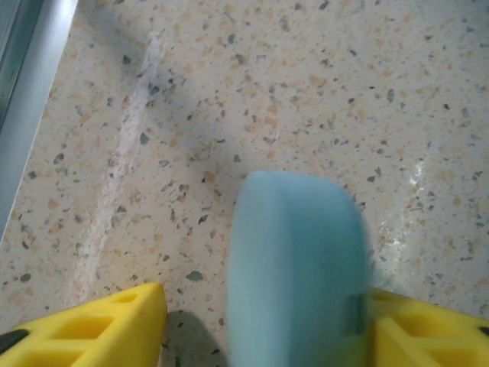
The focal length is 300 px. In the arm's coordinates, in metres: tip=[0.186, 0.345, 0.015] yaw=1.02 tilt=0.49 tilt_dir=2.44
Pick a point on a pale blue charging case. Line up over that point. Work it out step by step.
Pale blue charging case: at (299, 267)
Going straight down, the gripper lands at: (250, 297)
Error right in the picture ≈ 0.008 m
Error up in the picture ≈ 0.016 m
Picture right, in the arm's axes = (cos(yaw), sin(yaw)) = (cos(1.02), sin(1.02)) = (0.523, 0.852)
Picture up, in the arm's axes = (-sin(yaw), cos(yaw)) = (-0.852, 0.523)
Move = error right × picture right + error up × picture up = 0.008 × (0.523, 0.852) + 0.016 × (-0.852, 0.523) = (-0.009, 0.015) m
Target = tip + move = (0.186, 0.345) + (-0.009, 0.015) = (0.177, 0.360) m
Distance to move = √((-0.009)² + 0.015²) = 0.017 m
Lined up already (within 0.02 m)? 0.017 < 0.02, so yes
